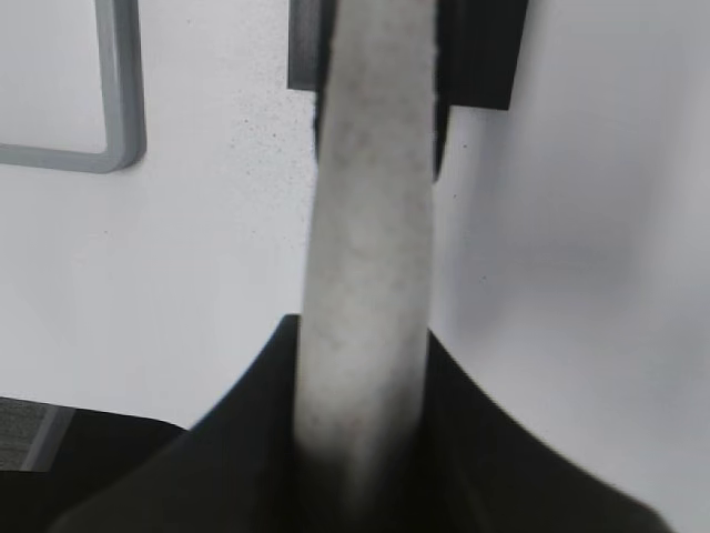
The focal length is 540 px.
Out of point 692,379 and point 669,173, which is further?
point 692,379

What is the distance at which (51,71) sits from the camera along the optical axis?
195 millimetres

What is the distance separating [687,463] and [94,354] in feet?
0.872

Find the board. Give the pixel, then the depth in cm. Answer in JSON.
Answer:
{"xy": [123, 111], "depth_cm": 19.7}

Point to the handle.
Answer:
(372, 222)

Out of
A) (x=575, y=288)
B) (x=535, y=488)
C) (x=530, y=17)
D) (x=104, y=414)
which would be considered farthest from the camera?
(x=104, y=414)

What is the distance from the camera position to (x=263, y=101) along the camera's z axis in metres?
0.196

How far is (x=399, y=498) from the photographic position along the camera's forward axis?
0.275ft

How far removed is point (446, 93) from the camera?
0.186m

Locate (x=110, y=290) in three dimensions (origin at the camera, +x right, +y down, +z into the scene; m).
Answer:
(-0.105, 0.019, 0.233)

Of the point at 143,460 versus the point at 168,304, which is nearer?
the point at 168,304

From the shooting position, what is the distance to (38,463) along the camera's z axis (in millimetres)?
276

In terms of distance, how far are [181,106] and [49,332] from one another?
0.124 m

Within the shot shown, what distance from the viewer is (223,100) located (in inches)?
7.76

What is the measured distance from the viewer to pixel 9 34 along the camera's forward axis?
191mm

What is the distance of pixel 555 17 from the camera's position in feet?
0.577

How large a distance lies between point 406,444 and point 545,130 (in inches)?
5.54

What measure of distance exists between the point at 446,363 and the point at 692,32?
14.8 centimetres

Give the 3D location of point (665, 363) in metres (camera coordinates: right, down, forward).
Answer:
(0.123, 0.047, 0.220)
